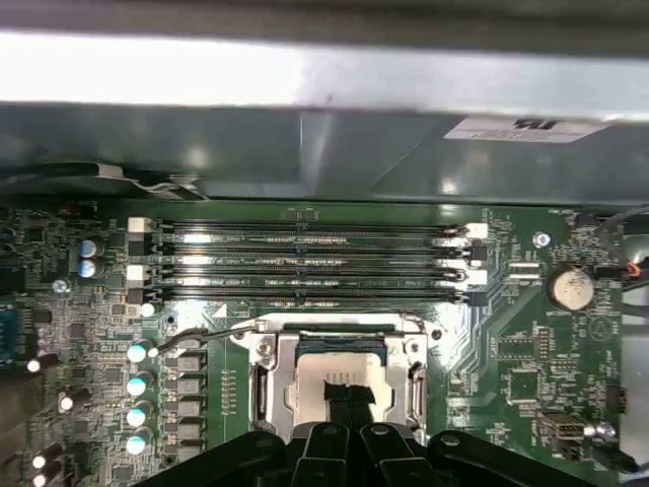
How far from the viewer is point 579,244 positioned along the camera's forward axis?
20.1cm

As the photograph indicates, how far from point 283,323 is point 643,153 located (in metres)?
0.147

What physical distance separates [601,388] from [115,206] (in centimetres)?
25.7

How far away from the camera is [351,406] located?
0.463 ft

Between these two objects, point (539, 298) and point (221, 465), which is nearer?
point (221, 465)

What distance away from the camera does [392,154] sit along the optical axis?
11.3 cm

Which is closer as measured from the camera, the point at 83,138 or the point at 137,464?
the point at 83,138

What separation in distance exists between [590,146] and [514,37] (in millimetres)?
69

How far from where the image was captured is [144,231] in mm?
173

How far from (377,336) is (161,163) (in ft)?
0.393

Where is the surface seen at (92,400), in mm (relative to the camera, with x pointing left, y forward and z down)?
(109, 188, 71)

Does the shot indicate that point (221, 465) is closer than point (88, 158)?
Yes

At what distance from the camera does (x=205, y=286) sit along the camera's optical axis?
0.190m

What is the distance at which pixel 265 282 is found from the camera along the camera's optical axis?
0.628 ft

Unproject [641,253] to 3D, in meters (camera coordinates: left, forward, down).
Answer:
(-0.174, 0.217, 0.002)

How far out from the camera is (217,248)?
0.623ft

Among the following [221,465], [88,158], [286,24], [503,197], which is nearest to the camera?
[286,24]

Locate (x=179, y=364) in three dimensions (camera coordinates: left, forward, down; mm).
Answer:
(66, 184, 53)

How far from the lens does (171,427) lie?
0.189m

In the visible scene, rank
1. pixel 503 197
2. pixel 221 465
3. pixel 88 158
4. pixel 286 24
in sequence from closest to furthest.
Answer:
1. pixel 286 24
2. pixel 221 465
3. pixel 88 158
4. pixel 503 197

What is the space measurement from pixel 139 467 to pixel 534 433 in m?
0.195

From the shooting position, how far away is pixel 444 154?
0.360 feet

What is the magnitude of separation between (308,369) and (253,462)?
88 millimetres
